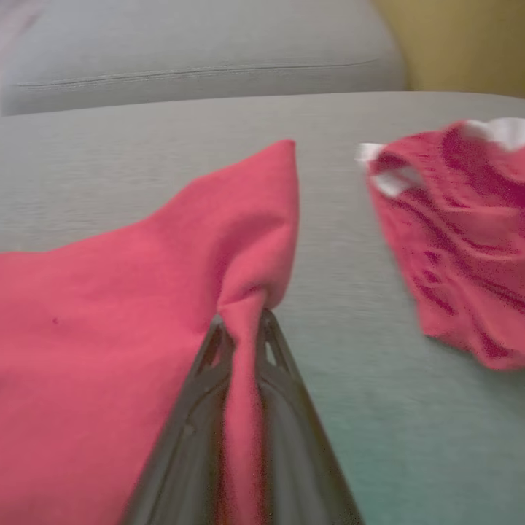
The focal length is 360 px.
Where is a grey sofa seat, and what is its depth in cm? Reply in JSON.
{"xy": [119, 52], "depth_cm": 43.8}
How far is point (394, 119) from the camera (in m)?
0.281
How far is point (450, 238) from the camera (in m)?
0.171
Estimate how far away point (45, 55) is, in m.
0.450
